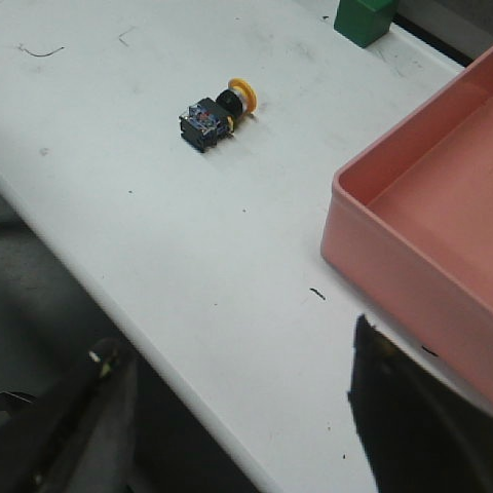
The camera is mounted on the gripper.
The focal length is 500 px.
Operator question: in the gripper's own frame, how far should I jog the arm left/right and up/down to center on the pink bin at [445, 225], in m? 0.189 m right, 0.083 m down
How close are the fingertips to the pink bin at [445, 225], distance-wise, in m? roughly 0.397 m
